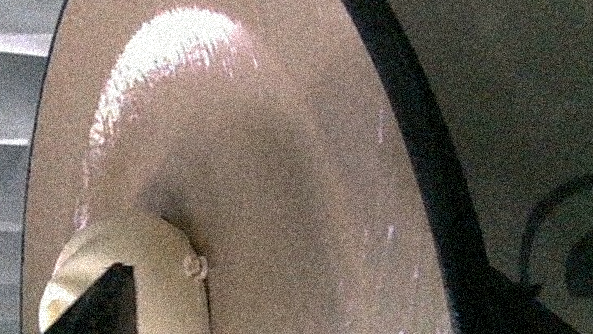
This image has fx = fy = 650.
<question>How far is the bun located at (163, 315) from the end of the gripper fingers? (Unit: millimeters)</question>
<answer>Roughly 63 mm</answer>
